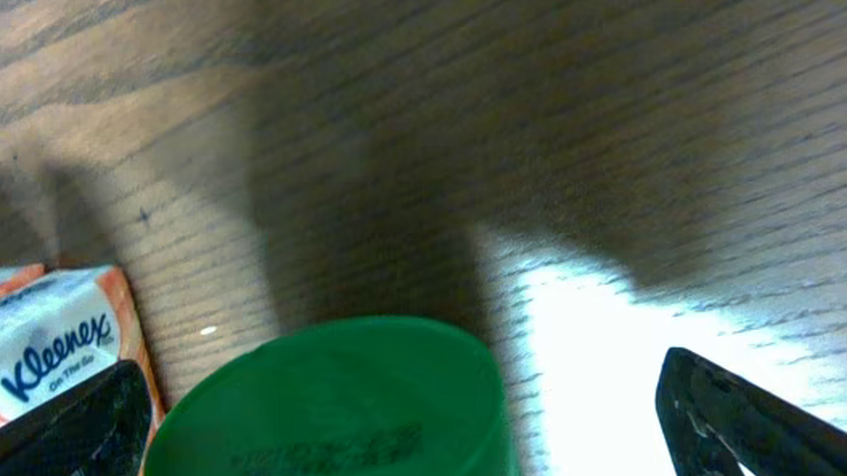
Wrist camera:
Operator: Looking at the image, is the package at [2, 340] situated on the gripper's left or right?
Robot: left
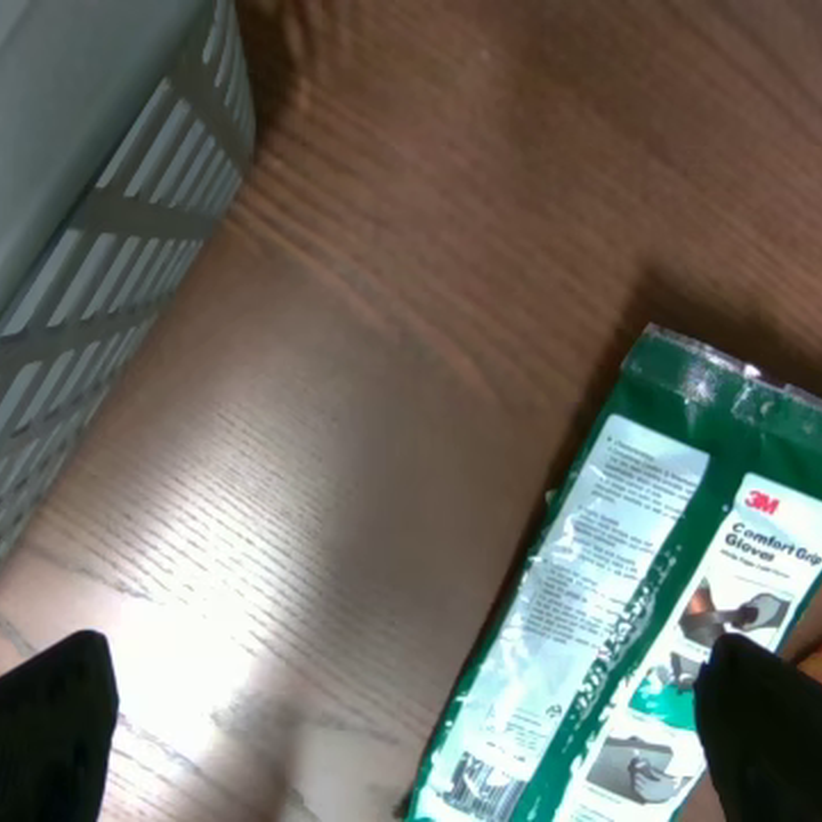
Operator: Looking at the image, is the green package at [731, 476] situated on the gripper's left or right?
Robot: right
